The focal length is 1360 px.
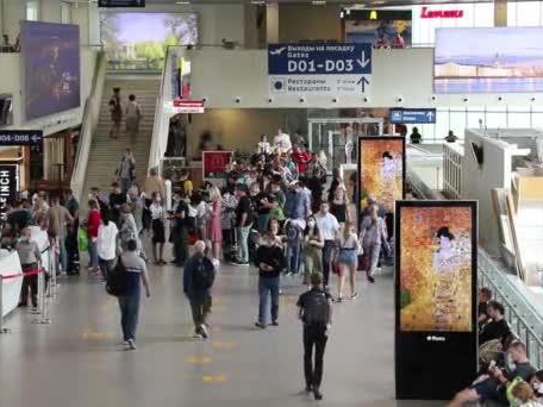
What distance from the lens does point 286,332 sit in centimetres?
1748

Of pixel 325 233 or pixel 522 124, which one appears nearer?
pixel 325 233

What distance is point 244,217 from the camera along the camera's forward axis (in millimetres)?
23043

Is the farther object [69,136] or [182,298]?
[69,136]

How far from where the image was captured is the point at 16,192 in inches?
1310

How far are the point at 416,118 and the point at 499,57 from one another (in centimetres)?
390

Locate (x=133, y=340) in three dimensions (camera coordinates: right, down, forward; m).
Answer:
(-1.68, 1.68, 16.61)

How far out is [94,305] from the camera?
1951 cm

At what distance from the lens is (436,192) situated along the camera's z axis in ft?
94.7

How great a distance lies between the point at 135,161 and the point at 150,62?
12261mm

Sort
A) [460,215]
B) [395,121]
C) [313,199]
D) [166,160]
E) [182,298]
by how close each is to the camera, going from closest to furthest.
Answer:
[460,215], [182,298], [313,199], [166,160], [395,121]

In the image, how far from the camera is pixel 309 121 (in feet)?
133

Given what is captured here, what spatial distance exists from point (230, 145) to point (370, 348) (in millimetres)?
31551

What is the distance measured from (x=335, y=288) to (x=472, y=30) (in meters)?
20.9

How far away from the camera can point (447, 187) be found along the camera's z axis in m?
29.5

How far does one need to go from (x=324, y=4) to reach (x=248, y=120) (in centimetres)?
491

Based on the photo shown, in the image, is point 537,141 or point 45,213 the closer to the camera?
point 45,213

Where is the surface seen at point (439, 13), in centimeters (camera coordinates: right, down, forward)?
(634, -715, 5138)

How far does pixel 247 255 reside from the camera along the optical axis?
23.7 metres

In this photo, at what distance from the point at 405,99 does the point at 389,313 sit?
2199 centimetres

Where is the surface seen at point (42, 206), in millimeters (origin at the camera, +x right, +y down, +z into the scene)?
(-3765, 49, 22264)

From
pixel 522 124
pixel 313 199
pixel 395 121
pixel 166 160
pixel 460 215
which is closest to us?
pixel 460 215

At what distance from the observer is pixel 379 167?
23.6 metres
